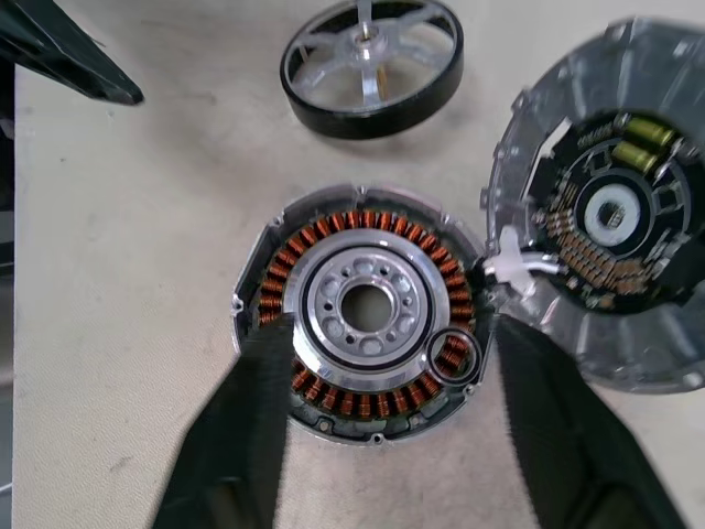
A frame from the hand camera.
[request] The surface at (474, 479) vs the rotor @ (371, 66): is the first one farther from the camera? (yes/no)
[reply] no
[request] Is the camera more than 0.1 m away from the surface at (109, 358)? (yes/no)
[reply] yes
[request] In terms of distance from the camera, does the surface at (627, 344) exceed the housing @ (364, 310)? (yes/no)
[reply] no
[request] Figure out whether the surface at (354, 308) or the surface at (161, 171) is nearer the camera.
[reply] the surface at (354, 308)
